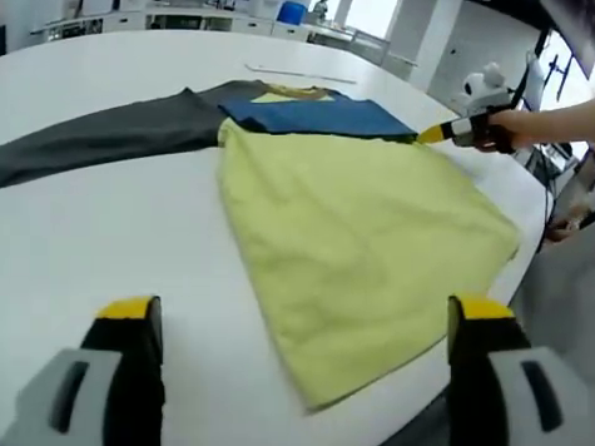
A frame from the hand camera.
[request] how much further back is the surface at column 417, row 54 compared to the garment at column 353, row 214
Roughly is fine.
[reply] 3.1 metres
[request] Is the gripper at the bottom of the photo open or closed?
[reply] It is open.
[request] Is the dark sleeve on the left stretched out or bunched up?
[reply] The dark sleeve is stretched out across the table.
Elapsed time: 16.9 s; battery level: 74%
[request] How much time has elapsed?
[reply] The elapsed time is 16.9 s.
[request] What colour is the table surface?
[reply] White.
